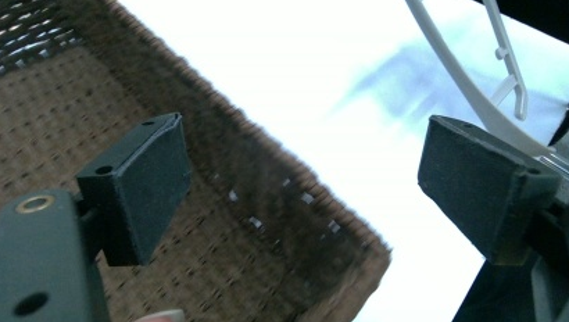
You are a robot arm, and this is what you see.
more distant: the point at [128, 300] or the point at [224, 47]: the point at [224, 47]
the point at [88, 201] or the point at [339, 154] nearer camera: the point at [88, 201]
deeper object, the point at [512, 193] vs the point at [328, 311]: the point at [328, 311]
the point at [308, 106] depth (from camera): 325 millimeters
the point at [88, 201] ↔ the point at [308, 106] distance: 276 millimeters
